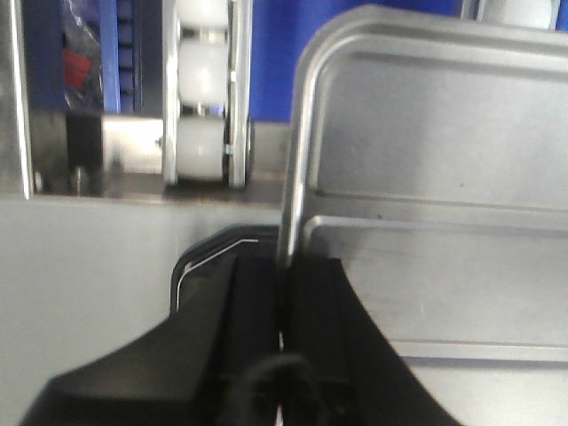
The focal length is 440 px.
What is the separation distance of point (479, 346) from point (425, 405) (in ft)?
0.298

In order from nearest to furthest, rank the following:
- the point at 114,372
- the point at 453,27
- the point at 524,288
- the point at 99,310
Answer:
the point at 114,372 → the point at 453,27 → the point at 524,288 → the point at 99,310

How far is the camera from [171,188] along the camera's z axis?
23.5 cm

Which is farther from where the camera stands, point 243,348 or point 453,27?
point 453,27

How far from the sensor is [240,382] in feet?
0.240

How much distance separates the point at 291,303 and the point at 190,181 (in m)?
0.153

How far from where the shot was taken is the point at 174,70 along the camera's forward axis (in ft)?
0.709

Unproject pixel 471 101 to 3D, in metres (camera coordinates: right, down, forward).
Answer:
(0.053, -0.025, 0.119)

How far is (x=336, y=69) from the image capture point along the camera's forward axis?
0.114m

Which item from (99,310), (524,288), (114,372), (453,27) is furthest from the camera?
(99,310)

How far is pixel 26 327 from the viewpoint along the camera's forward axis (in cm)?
92.3

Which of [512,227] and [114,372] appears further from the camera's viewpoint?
[512,227]

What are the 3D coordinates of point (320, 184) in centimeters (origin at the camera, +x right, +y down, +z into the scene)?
(1.3, -0.2, 12.1)

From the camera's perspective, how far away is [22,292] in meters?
0.905

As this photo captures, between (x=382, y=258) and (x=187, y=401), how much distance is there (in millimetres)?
86

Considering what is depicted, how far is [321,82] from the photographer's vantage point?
114 mm

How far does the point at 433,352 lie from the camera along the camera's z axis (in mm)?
140

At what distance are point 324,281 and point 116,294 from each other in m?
0.922

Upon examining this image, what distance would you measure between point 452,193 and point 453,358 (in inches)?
2.19

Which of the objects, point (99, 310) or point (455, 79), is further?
point (99, 310)

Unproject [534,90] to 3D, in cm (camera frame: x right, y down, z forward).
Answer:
(7.1, -2.8, 12.0)

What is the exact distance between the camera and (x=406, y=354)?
0.140m

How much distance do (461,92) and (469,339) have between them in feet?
0.252
